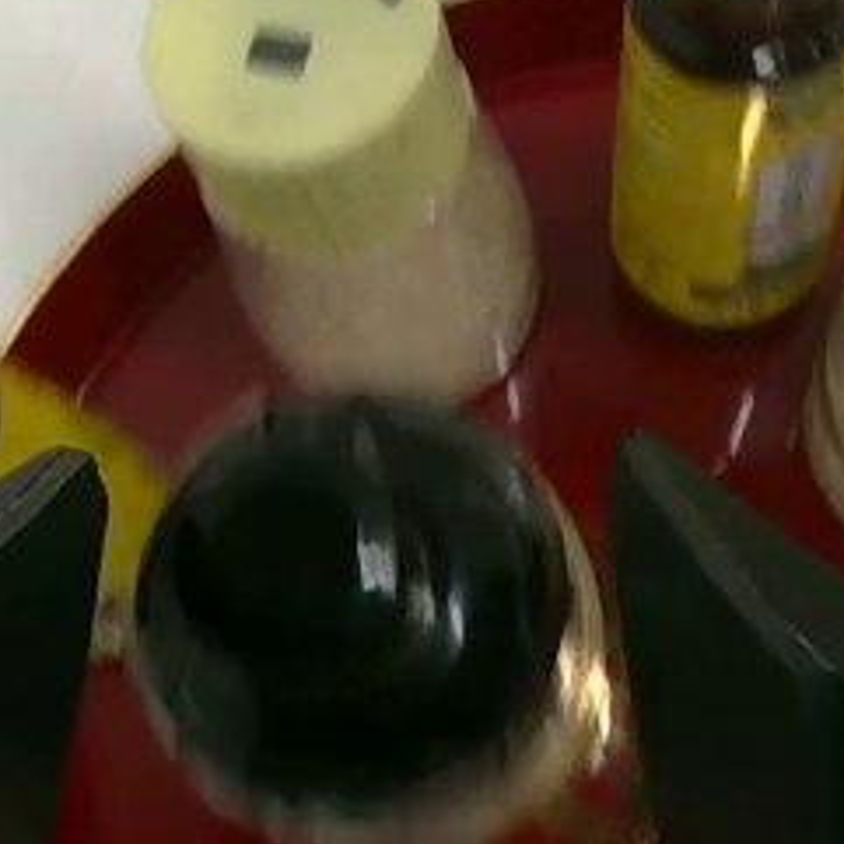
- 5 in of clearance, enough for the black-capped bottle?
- yes
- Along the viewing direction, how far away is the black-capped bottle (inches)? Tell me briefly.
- I'd estimate 5.7 in.
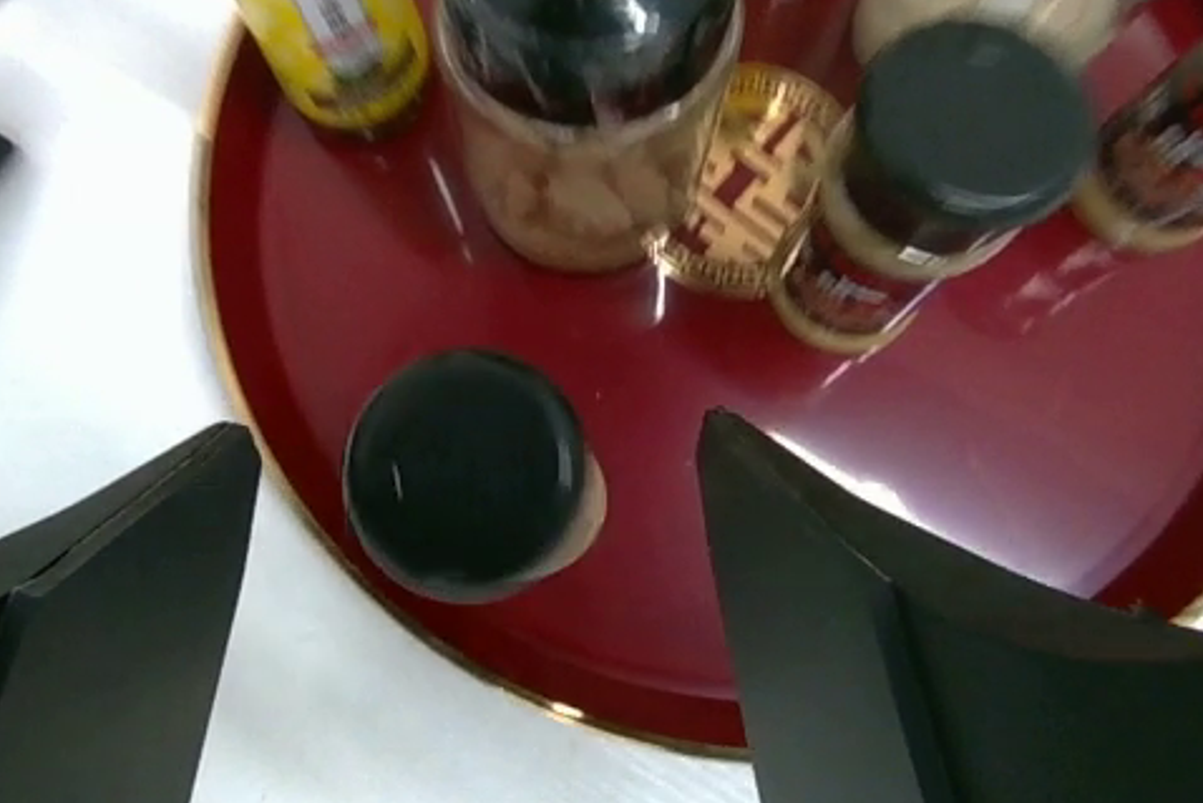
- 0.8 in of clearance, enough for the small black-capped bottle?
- no
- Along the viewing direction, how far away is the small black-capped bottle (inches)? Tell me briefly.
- I'd estimate 5.7 in.
